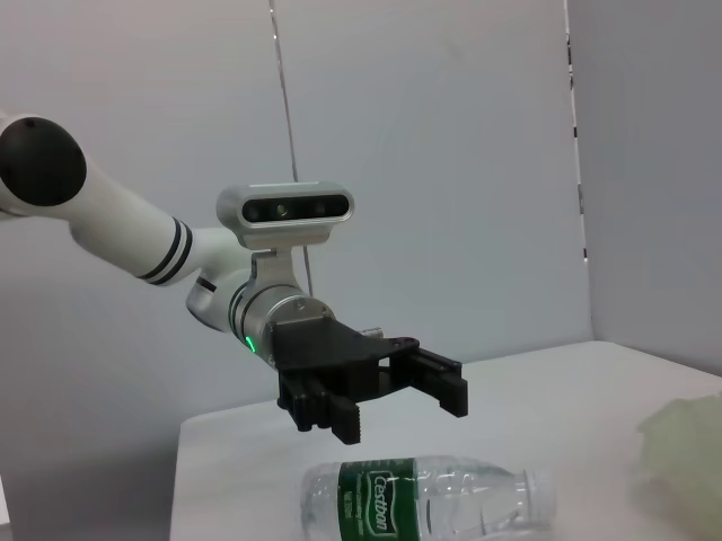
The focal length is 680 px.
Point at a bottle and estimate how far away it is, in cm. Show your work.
Pixel: (424, 498)
Edge pixels: (301, 498), (554, 498)
Apparent size = 554 − 301 = 253 px
Real size ≈ 18.7 cm
Depth = focal length × real size ÷ apparent size = 680 × 18.7 ÷ 253 = 50.3 cm
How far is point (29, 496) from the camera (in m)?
0.85
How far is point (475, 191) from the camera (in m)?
0.95
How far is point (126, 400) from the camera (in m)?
0.87
